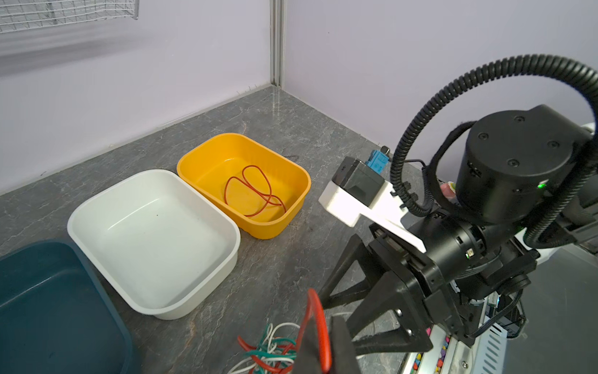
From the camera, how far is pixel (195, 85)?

0.714 m

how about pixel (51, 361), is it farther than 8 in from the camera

yes

